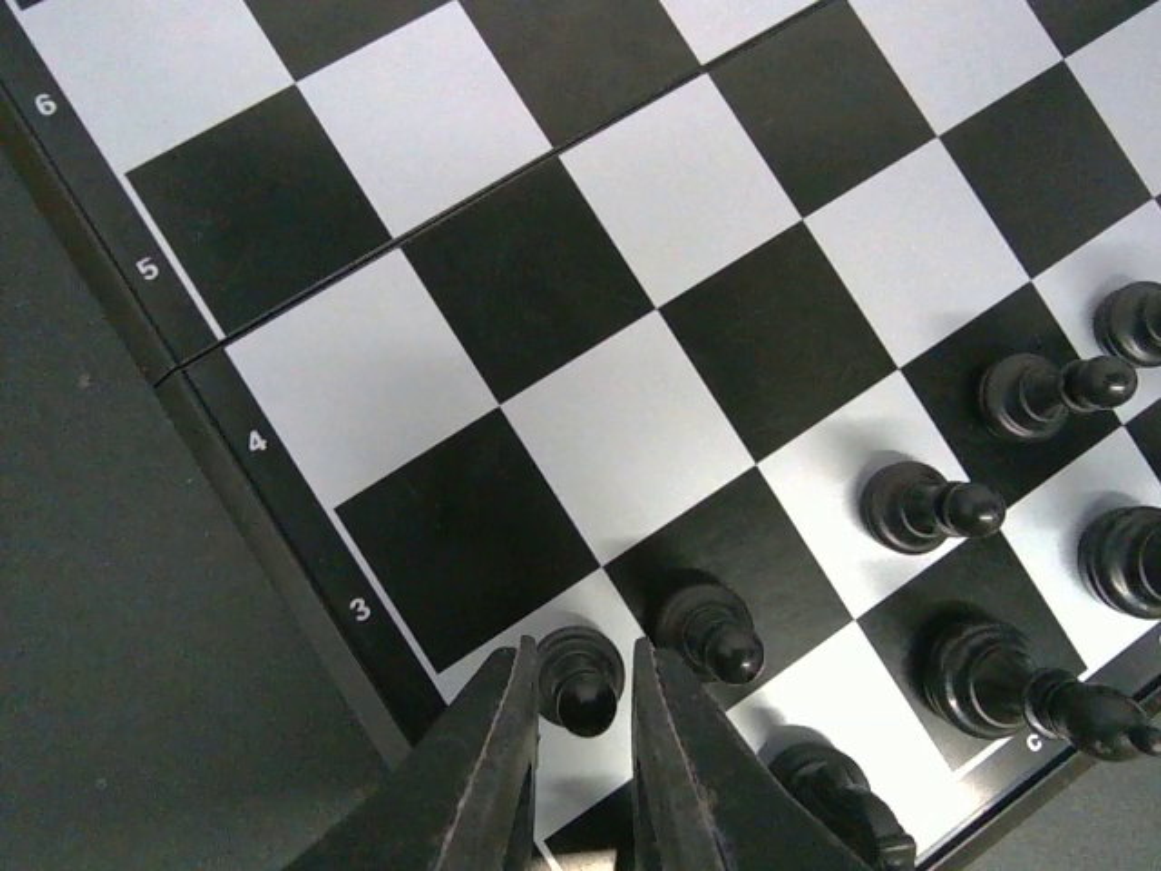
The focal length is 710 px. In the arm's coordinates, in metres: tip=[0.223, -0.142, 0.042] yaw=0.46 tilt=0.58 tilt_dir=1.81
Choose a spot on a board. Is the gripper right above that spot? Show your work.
Board: pixel (554, 307)
Going straight down, the gripper lands at: (586, 684)
Offset right in the image ≈ -0.004 m
Offset up in the image ≈ 0.058 m
Image right, in the arm's axes = (cos(yaw), sin(yaw)) = (cos(0.46), sin(0.46)) = (0.896, 0.444)
Image up, in the arm's axes = (-sin(yaw), cos(yaw)) = (-0.444, 0.896)
Move = offset right × image right + offset up × image up = -0.004 × (0.896, 0.444) + 0.058 × (-0.444, 0.896) = (-0.029, 0.050) m
New position = tip + move = (0.223, -0.142) + (-0.029, 0.050) = (0.194, -0.092) m
Distance to move = √((-0.029)² + 0.050²) = 0.058 m
Lined up (within 0.02 m)? 0.058 ≥ 0.02, so no
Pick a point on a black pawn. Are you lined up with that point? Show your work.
Black pawn: pixel (913, 508)
Going straight down, the gripper lands at: (586, 684)
Offset right in the image ≈ 0.053 m
Offset up in the image ≈ 0.024 m
Image right, in the arm's axes = (cos(yaw), sin(yaw)) = (cos(0.46), sin(0.46)) = (0.896, 0.444)
Image up, in the arm's axes = (-sin(yaw), cos(yaw)) = (-0.444, 0.896)
Move = offset right × image right + offset up × image up = 0.053 × (0.896, 0.444) + 0.024 × (-0.444, 0.896) = (0.037, 0.045) m
New position = tip + move = (0.223, -0.142) + (0.037, 0.045) = (0.260, -0.097) m
Distance to move = √(0.037² + 0.045²) = 0.058 m
Lined up (within 0.02 m)? 0.058 ≥ 0.02, so no
